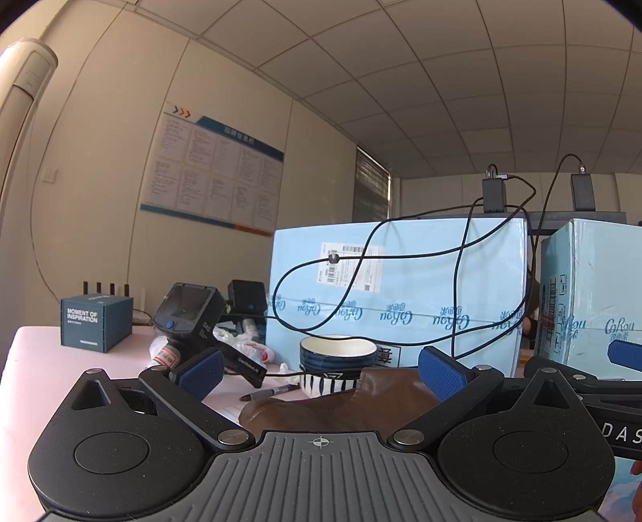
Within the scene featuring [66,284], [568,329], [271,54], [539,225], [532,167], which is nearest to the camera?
[568,329]

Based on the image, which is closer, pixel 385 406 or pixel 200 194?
pixel 385 406

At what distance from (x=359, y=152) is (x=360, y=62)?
5.108 ft

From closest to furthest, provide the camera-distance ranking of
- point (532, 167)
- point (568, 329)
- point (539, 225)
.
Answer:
point (568, 329) → point (539, 225) → point (532, 167)

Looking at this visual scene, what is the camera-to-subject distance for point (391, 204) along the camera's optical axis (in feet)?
13.596

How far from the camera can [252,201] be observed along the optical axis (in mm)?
2190

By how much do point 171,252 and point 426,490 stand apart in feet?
6.266

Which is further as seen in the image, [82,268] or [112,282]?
[112,282]

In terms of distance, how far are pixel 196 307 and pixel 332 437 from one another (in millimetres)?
318

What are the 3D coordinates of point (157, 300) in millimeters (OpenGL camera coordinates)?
(-995, -138, -1621)

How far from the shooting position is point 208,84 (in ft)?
5.701

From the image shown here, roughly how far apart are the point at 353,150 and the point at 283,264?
122.41 inches

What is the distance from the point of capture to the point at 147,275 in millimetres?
1564

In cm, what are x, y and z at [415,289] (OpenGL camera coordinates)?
(13.3, -1.7, -41.4)

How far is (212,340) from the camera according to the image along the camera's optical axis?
0.350 meters

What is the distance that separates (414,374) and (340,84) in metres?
2.590

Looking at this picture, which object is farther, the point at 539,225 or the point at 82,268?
the point at 82,268

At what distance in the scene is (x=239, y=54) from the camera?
1.776m

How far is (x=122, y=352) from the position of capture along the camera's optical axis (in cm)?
46.5

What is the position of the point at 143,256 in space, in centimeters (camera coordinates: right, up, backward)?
(-104.8, 12.3, -153.8)

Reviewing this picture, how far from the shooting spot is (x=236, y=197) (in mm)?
2067

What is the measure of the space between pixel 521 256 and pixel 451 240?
0.328 ft

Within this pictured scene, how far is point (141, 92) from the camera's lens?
1.361 m
